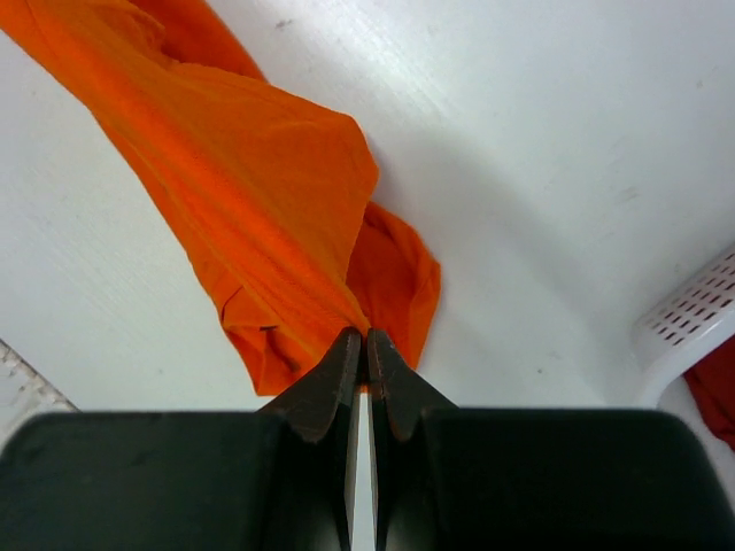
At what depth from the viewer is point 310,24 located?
0.29m

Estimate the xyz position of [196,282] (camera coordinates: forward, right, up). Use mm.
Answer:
(357, -131, -7)

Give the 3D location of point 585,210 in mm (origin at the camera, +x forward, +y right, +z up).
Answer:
(308, 152, 43)

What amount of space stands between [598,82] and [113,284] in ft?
1.26

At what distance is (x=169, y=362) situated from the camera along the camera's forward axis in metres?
0.38

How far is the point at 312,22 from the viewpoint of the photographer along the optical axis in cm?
29.4

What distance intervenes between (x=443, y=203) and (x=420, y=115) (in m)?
0.06

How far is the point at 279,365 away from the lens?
0.35m

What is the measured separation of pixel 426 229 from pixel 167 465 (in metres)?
0.30

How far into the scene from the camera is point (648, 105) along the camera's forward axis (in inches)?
11.24

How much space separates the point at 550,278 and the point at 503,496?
0.32m

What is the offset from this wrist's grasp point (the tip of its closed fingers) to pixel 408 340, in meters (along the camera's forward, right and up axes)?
(0.183, 0.033, -0.028)

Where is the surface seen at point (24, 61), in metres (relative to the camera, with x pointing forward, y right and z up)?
(0.321, -0.243, 0.152)

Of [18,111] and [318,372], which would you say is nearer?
[318,372]

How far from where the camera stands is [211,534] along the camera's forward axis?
0.093 feet

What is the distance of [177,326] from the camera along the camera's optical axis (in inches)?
14.57

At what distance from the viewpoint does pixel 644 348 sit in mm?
283

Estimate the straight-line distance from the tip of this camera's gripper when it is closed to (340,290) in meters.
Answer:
0.02

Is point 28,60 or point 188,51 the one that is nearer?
point 188,51

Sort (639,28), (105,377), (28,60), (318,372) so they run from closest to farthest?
(318,372), (639,28), (28,60), (105,377)

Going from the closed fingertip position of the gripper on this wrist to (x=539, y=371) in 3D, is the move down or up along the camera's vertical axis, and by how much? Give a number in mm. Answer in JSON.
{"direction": "down", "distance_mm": 54}

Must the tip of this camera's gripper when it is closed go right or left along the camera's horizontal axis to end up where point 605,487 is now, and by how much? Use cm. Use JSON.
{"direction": "right", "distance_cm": 1.6}

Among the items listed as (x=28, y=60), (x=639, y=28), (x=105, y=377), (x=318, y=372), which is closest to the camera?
(x=318, y=372)

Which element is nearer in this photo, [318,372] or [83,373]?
[318,372]

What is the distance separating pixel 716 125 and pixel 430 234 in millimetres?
193

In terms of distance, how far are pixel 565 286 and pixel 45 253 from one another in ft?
1.33

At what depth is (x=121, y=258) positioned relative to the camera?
0.36 meters
